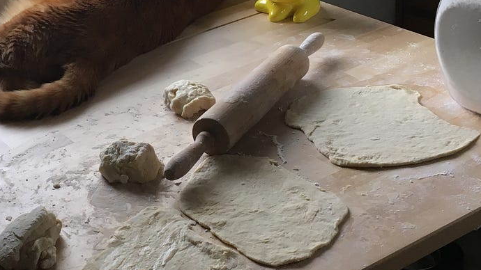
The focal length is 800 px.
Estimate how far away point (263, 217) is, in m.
1.009
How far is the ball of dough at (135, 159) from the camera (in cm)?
107.6
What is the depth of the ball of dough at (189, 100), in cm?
124.3
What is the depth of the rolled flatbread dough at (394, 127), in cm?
115.4
